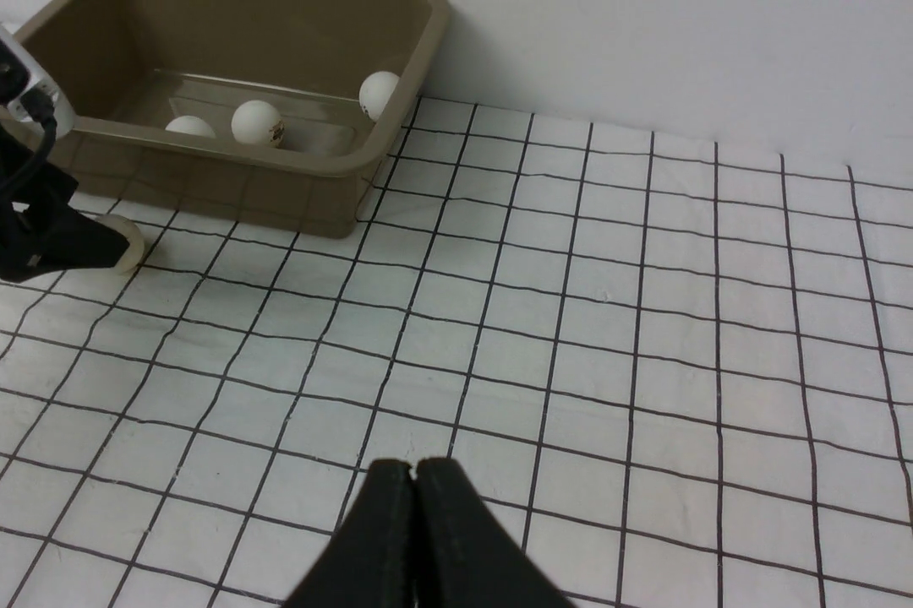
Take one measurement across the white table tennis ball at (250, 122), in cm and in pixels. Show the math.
Real size ≈ 4.0 cm
Opposite edges: (232, 121), (284, 125)
Apparent size = √((284 − 232)² + (125 − 121)²) = 52 px
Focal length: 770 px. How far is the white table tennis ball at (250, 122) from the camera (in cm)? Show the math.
Depth = focal length × real size ÷ apparent size = 770 × 4.0 ÷ 52 = 59.2 cm
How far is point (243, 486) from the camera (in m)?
0.417
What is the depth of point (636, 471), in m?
0.417
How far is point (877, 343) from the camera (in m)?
0.472
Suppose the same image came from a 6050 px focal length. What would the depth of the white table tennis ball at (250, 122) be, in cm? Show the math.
Depth = focal length × real size ÷ apparent size = 6050 × 4.0 ÷ 52 = 465.4 cm
